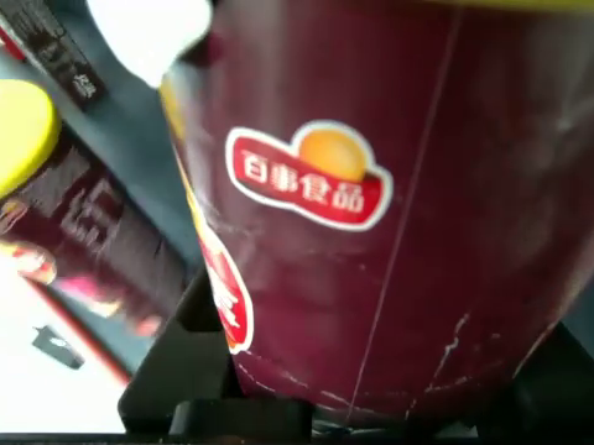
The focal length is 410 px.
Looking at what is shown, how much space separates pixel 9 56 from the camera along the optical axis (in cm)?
59.4

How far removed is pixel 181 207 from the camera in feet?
1.364

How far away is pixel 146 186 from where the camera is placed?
0.449 m

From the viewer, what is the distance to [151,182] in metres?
0.450

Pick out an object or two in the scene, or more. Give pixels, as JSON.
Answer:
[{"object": "held can", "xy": [423, 210]}]

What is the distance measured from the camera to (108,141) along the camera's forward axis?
0.502 meters

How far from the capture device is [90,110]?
536 millimetres

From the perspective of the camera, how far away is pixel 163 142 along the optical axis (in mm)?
480
